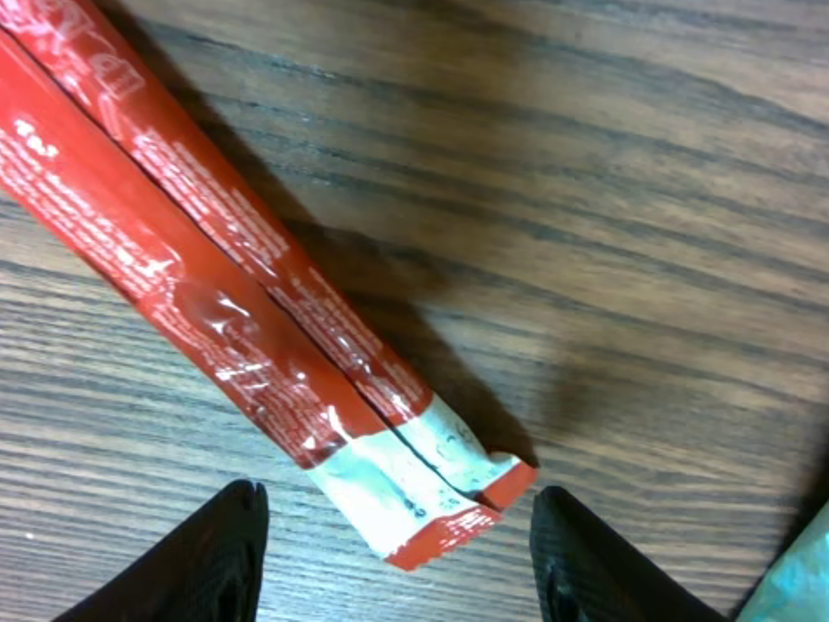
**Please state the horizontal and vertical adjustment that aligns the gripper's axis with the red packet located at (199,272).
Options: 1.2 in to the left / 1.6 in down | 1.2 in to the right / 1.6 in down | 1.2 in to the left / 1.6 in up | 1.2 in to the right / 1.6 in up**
1.2 in to the left / 1.6 in up

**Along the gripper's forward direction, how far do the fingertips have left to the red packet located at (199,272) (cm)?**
0.6 cm

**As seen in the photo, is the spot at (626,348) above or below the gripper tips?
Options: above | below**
above

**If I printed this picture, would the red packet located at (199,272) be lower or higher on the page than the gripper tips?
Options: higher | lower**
higher

